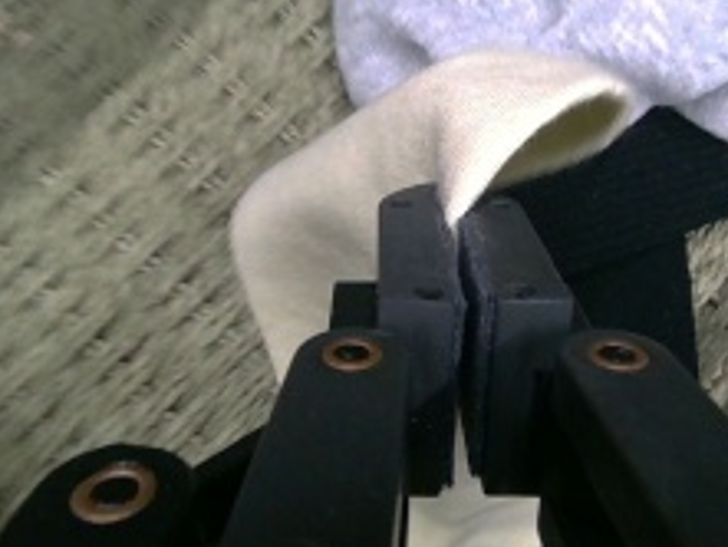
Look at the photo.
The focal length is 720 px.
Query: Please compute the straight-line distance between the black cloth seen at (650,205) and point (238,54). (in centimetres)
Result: Roughly 12.4 cm in a straight line.
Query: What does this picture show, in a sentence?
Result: It shows my black gripper pinching a cream cloth, with other pieces of fabric nearby on a woven, greenish surface.
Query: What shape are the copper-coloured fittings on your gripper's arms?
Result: They are round, like rings.
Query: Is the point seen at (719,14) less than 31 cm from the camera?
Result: yes
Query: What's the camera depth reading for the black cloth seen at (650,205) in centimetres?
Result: The black cloth seen at (650,205) sits about 18.8 cm away.
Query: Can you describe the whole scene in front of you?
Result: My black gripper is closed on a piece of cream-coloured fabric. A fuzzy pale lavender-grey fabric and a black ribbed fabric lie behind it. Everything is over a greenish-beige woven surface.
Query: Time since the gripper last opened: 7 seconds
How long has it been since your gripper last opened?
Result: 7 seconds
